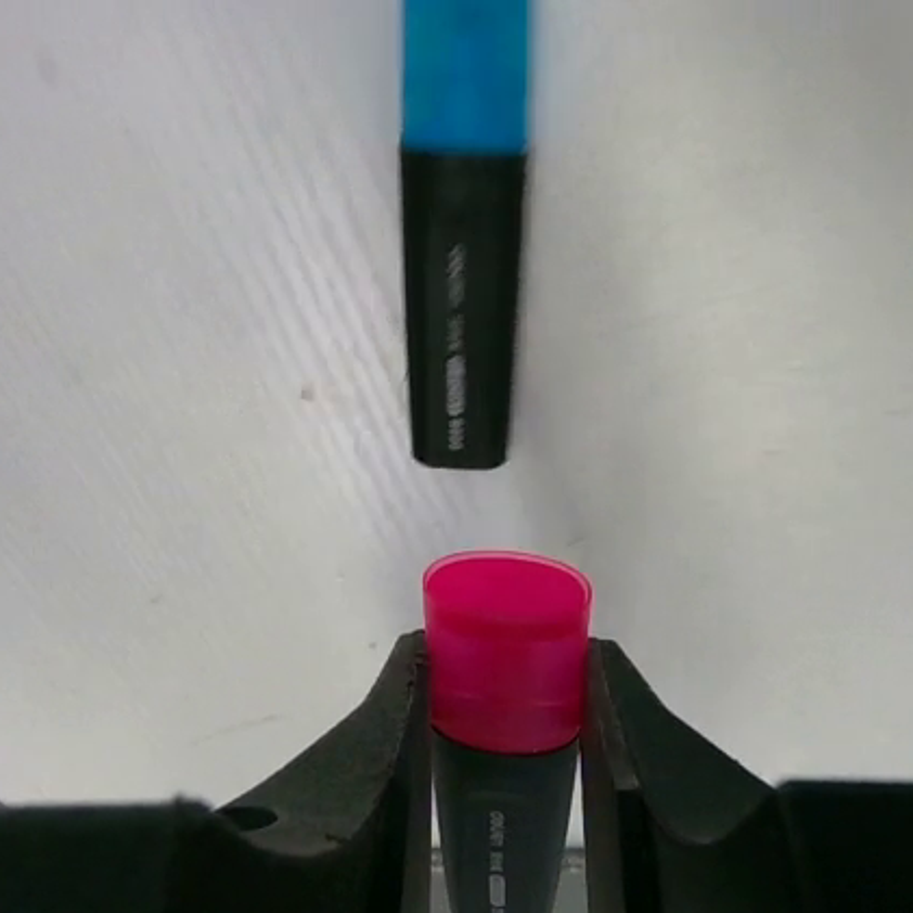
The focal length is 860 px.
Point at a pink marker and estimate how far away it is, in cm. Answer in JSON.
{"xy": [506, 616], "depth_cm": 12.2}
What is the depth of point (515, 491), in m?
0.218
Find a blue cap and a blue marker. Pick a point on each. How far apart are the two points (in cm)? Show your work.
Blue cap: at (463, 44), depth ≈ 15.8 cm
Blue marker: at (463, 157), depth ≈ 16.6 cm
Difference across the image ≈ 1.8 cm
Depth difference = 16.6 − 15.8 = 0.8 cm
Straight-line distance = √(difference across the image² + depth difference²) = √(1.8² + 0.8²) = 2.0 cm
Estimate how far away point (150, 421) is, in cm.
21.0
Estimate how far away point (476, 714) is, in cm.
12.8
